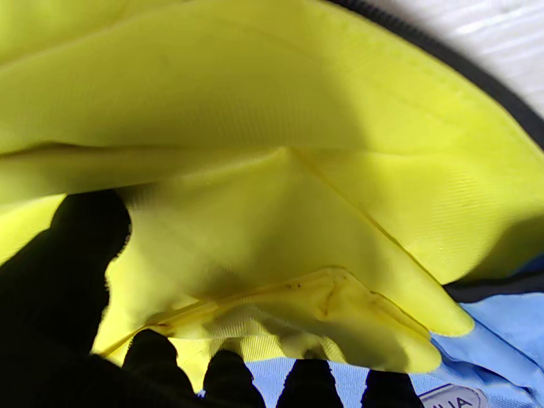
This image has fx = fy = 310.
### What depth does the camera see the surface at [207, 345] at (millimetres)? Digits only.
124

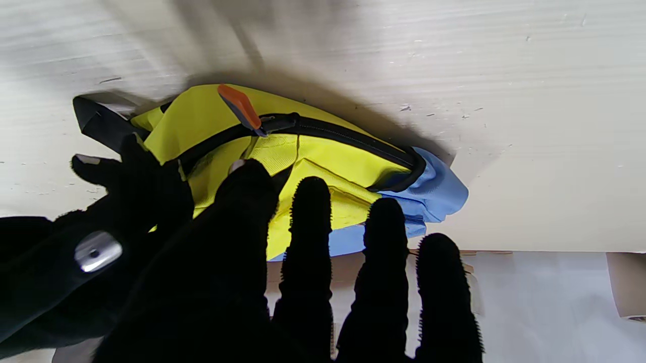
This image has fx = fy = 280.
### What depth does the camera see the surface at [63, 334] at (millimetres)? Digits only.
136

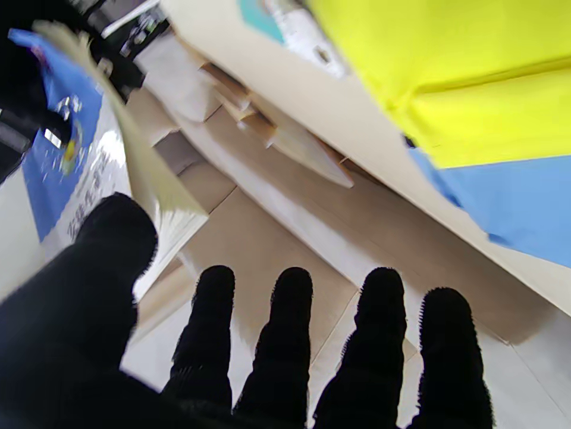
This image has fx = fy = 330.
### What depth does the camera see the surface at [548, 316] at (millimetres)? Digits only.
473

